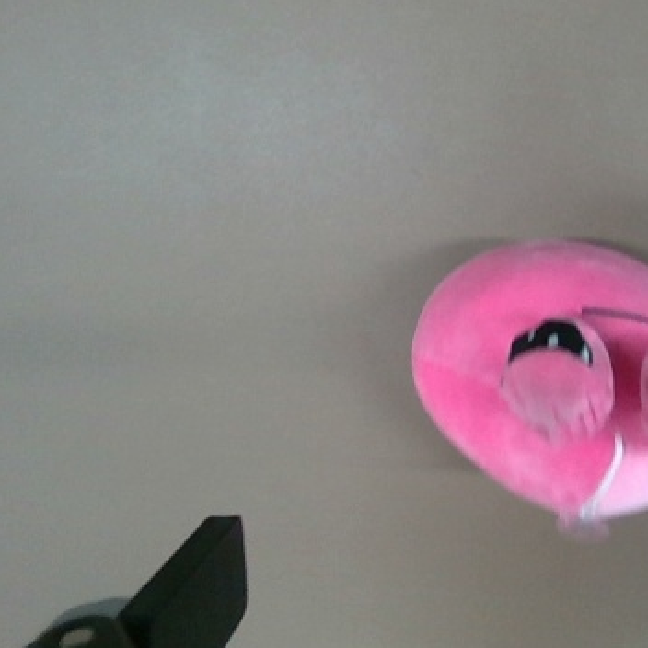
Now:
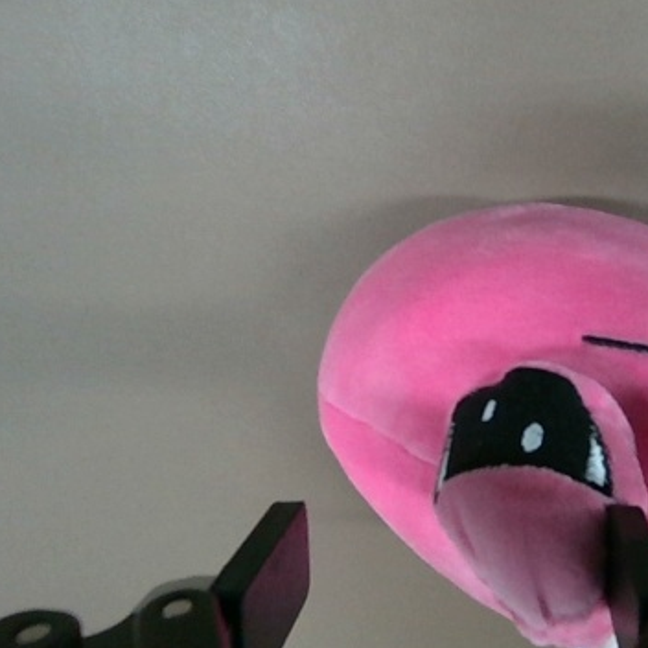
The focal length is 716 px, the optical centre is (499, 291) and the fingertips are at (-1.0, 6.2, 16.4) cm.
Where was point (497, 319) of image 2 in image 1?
[532, 300]
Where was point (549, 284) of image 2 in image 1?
[561, 280]
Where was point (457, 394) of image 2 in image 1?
[511, 340]
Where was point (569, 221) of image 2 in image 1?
[570, 248]
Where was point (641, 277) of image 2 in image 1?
[615, 277]
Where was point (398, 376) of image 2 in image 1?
[474, 337]
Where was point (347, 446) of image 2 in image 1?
[436, 389]
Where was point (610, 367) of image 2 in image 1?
[597, 323]
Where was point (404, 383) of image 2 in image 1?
[477, 341]
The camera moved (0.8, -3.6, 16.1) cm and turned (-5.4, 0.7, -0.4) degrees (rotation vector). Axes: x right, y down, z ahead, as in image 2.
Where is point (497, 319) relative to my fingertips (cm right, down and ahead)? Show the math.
In image 1: (532, 300)
Lens distortion: small
Corrected for the turn = (532, 300) rotated by (5.4, -0.7, 0.4) degrees = (523, 233)
Parallax in y = 233 - 319 = -86 px
Pixels from centre = 233 - 291 = -58 px
Depth = (focal length * move down - pixels from centre * move ahead) / parallax = (716 * (-3.6) - (-58) * 16.1) / (-86) = (-2577.6 - (-933.8)) / (-86) = -1643.8 / (-86) = 19.1 cm
Right of the camera = (x - centre x) * depth / focal length = (497 - 499) * 19.1 / 716 = -0.1 cm
Down from the camera = (y - centre y) * depth / focal length = (319 - 291) * 19.1 / 716 = 0.7 cm
Offset = (right, down, depth) - fingertips = (-0.1, 0.7, 19.1) - (-1.0, 6.2, 16.4) = (0.9, -5.5, 2.7) cm
Is that point where the fingertips would close? no
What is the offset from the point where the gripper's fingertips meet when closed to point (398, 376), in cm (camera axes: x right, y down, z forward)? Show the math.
In image 1: (474, 337)
Lens distortion: small
Corrected for the turn = (474, 337) rotated by (5.4, -0.7, 0.4) degrees = (465, 269)
Parallax in y = 269 - 376 = -107 px
Pixels from centre = 269 - 291 = -22 px
Depth = (focal length * move down - pixels from centre * move ahead) / parallax = (716 * (-3.6) - (-22) * 16.1) / (-107) = (-2577.6 - (-354.2)) / (-107) = -2223.4 / (-107) = 20.8 cm
Right of the camera = (x - centre x) * depth / focal length = (398 - 499) * 20.8 / 716 = -2.9 cm
Down from the camera = (y - centre y) * depth / focal length = (376 - 291) * 20.8 / 716 = 2.5 cm
Offset = (right, down, depth) - fingertips = (-2.9, 2.5, 20.8) - (-1.0, 6.2, 16.4) = (-1.9, -3.7, 4.4) cm
Is that point where the fingertips would close? no
